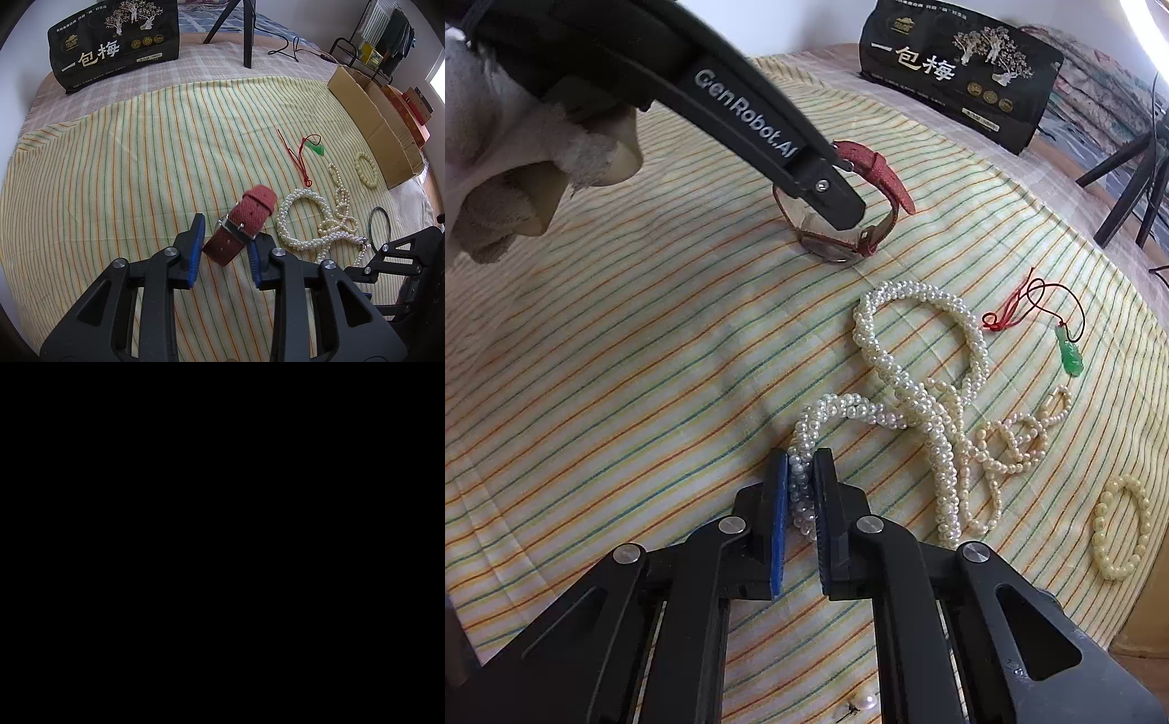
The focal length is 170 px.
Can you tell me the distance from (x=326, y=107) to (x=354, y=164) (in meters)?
0.113

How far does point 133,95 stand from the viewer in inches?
7.56

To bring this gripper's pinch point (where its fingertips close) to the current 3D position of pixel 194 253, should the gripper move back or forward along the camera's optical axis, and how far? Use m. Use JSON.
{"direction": "back", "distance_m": 0.053}

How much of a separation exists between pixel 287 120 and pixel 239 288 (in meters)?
0.197

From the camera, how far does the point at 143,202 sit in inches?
5.27

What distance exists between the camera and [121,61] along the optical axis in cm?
20.0

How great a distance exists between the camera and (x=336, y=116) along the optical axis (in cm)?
23.4

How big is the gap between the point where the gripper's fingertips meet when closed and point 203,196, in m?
0.028

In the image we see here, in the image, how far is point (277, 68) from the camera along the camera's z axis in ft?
0.911

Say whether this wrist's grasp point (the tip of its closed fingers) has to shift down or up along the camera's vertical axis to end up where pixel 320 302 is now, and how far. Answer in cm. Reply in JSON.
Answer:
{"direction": "down", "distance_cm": 1.9}

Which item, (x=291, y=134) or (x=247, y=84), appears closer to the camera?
(x=291, y=134)

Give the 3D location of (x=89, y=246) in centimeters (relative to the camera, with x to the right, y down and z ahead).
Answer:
(-11.7, 6.2, 10.6)

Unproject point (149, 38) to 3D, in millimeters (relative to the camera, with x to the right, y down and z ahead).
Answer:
(-122, -225, 196)

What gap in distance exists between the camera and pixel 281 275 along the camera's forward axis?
0.062 m

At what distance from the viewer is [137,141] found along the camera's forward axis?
160 millimetres

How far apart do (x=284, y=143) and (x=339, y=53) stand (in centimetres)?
240.6

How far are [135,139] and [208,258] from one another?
0.446ft

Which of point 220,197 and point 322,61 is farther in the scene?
point 322,61

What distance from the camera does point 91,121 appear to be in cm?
16.0

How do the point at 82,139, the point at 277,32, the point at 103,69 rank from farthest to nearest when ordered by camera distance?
1. the point at 277,32
2. the point at 103,69
3. the point at 82,139

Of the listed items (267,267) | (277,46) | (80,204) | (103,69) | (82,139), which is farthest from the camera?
(277,46)

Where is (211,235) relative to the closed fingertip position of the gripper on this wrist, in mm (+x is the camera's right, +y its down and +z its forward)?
(-10, 13, 2)

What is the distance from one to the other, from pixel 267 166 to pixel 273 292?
121 millimetres

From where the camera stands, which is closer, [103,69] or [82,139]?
[82,139]

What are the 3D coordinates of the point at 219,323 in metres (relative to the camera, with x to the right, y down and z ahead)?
(-0.003, 0.118, 0.100)

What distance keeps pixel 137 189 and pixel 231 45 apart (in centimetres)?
36.1

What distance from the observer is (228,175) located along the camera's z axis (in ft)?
0.521
